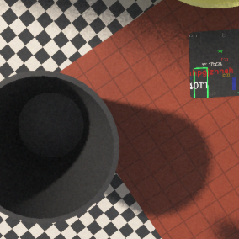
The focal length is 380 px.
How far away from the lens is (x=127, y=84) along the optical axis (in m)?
0.322

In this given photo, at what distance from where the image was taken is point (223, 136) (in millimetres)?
337

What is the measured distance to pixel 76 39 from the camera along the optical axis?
1.028ft

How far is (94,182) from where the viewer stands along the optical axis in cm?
22.9

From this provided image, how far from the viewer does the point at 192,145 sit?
33.5 centimetres

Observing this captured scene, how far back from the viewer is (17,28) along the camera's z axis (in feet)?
1.005

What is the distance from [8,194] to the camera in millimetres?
225

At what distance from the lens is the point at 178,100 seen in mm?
329

